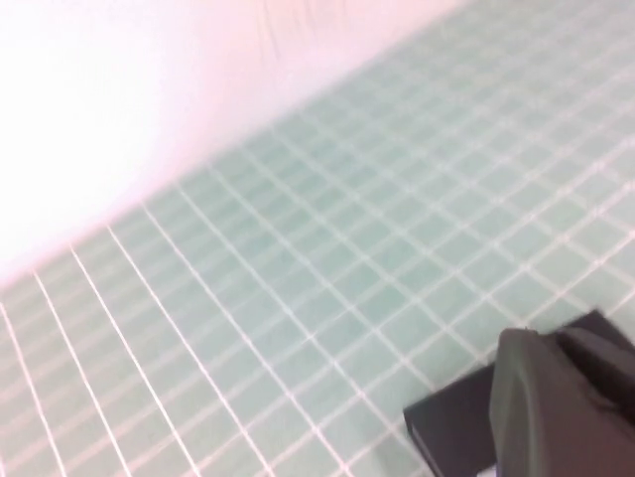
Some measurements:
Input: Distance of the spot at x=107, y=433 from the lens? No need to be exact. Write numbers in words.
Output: fifty-four centimetres
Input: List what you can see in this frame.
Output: A tiled surface, a plain whitish area, a black rectangular object and part of a dark gripper.
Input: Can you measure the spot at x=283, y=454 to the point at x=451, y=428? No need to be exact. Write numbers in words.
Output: fifteen centimetres
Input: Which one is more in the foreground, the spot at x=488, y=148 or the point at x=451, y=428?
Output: the point at x=451, y=428
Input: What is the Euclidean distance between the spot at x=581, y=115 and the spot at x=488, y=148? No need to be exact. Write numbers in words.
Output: eleven centimetres
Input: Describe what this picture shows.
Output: A slightly blurry, tilted view of a pale green tiled surface with white grid lines, a plain whitish area at the upper left, and a dark flat object by the gripper at the lower right.
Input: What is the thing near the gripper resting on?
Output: The dark rectangular object is resting on the pale green tiled surface.
